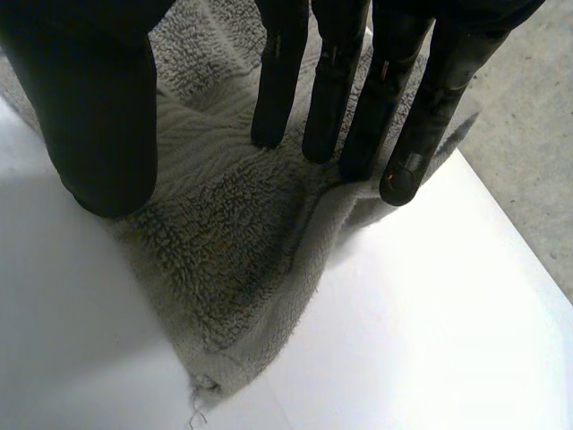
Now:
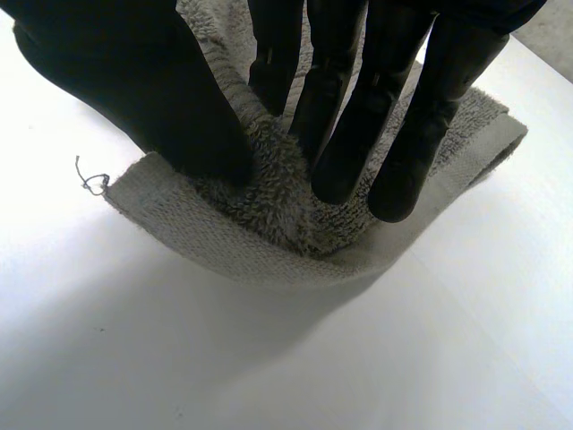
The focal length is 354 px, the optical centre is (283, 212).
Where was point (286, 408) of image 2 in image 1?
out of view
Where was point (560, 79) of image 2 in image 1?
[463, 161]
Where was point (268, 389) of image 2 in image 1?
out of view
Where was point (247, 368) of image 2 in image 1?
out of view
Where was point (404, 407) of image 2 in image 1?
out of view
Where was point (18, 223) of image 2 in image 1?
out of view
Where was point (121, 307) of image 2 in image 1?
out of view
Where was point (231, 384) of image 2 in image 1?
out of view
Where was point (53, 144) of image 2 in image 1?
out of view
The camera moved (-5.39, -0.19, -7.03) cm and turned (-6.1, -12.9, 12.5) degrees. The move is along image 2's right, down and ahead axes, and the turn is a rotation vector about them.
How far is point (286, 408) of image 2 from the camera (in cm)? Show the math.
Match in image 1: out of view, so can't triangulate
Depth ≈ 13.0 cm
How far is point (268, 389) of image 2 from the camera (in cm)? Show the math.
Match in image 1: out of view, so can't triangulate
Depth ≈ 13.2 cm
